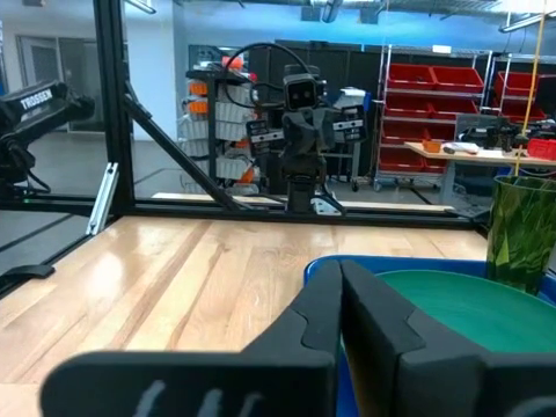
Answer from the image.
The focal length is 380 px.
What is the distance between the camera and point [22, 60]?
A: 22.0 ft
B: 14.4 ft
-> B
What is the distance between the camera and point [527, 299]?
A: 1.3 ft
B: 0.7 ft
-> A
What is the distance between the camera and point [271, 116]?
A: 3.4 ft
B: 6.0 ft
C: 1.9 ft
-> C
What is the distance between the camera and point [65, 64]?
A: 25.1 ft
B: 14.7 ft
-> B
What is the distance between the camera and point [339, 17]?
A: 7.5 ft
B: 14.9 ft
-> B
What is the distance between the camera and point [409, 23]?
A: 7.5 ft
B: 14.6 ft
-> B
